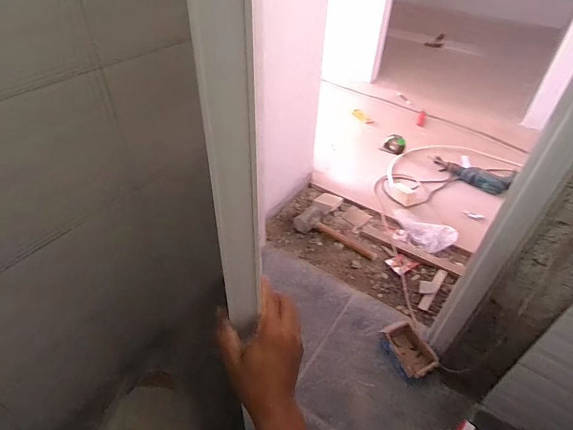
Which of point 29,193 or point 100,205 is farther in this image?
point 100,205

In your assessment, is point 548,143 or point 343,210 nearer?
point 548,143

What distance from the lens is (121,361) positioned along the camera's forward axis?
87.4 centimetres

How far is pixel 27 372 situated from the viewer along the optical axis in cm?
69.5

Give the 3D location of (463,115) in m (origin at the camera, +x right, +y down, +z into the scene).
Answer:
(1.088, -0.612, 2.237)

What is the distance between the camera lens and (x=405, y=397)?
0.936 meters

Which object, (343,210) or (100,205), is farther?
(343,210)

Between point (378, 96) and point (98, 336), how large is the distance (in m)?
1.800

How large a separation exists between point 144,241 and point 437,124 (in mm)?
1640

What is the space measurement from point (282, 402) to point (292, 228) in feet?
3.281

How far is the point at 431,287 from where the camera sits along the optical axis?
1197 mm

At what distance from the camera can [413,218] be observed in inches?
56.09

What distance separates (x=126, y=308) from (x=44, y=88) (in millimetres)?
521

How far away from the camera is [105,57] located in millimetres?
596

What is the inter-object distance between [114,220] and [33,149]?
225 millimetres

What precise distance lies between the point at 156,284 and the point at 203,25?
0.813 metres

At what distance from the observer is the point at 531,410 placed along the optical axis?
3.714 ft

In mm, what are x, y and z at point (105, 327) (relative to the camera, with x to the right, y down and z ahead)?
(-415, 257, 836)

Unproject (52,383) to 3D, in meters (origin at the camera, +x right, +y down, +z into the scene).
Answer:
(-0.475, 0.342, 0.742)

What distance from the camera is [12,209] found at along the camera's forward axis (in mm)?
596

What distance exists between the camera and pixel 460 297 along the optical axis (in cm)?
86.1

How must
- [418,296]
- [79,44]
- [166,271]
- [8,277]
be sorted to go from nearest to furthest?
[79,44] → [8,277] → [166,271] → [418,296]

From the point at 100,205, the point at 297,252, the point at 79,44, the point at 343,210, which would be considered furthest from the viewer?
the point at 343,210
